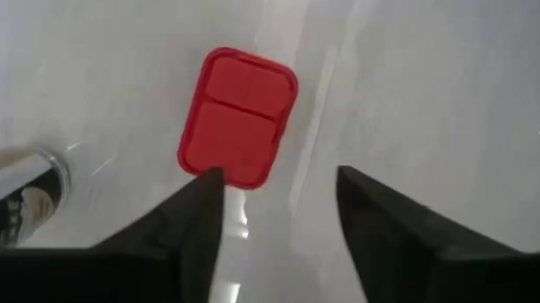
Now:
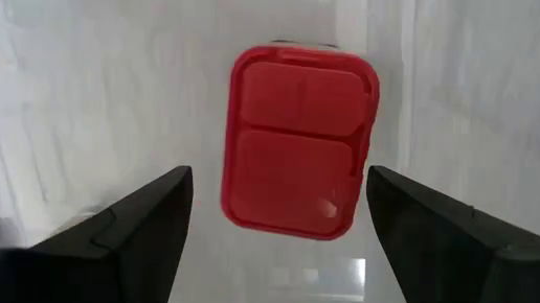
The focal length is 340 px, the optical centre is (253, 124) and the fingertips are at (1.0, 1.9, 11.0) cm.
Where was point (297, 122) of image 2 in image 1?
[243, 102]
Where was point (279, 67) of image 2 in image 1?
[238, 63]
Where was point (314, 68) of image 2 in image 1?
[259, 68]
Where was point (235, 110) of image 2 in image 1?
[203, 87]
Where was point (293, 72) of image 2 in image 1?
[246, 68]
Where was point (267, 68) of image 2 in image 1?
[229, 62]
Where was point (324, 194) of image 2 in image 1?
[253, 155]
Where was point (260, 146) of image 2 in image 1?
[215, 115]
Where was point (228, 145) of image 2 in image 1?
[192, 112]
